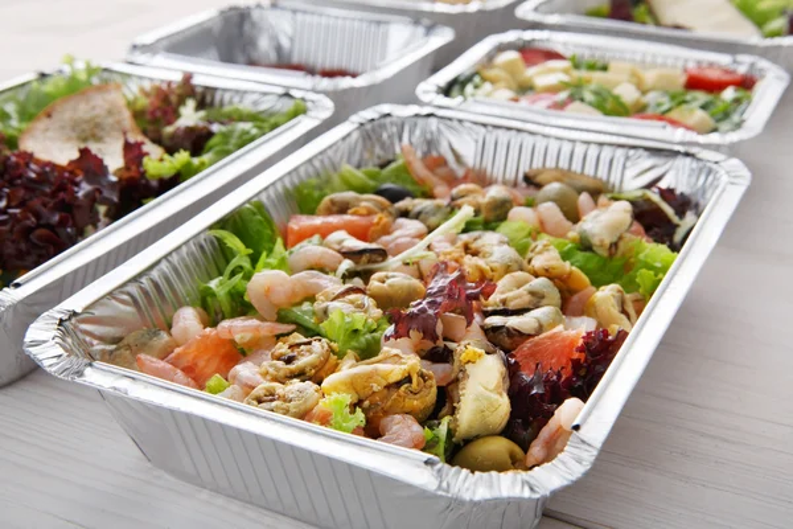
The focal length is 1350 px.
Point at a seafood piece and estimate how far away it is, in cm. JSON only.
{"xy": [386, 386], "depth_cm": 38.3}
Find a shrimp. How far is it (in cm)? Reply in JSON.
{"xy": [286, 290], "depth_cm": 42.9}
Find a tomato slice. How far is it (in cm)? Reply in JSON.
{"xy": [327, 226], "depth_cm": 47.1}
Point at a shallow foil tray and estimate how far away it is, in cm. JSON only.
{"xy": [612, 52], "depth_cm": 66.3}
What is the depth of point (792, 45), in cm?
66.2
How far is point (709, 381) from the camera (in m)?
0.438
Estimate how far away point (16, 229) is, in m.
0.464
